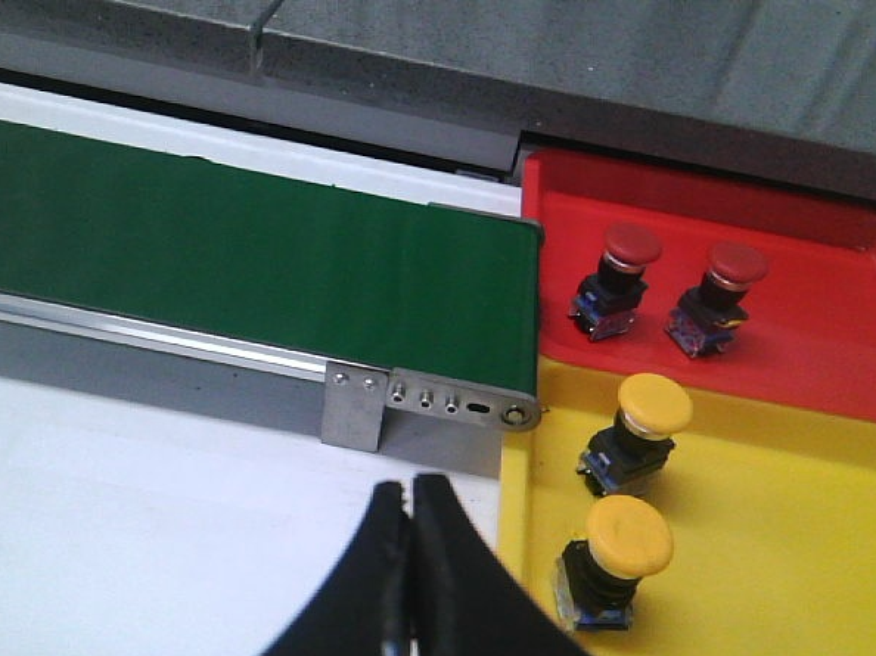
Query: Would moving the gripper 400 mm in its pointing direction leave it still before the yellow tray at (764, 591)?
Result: No.
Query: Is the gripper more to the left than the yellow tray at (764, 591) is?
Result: Yes.
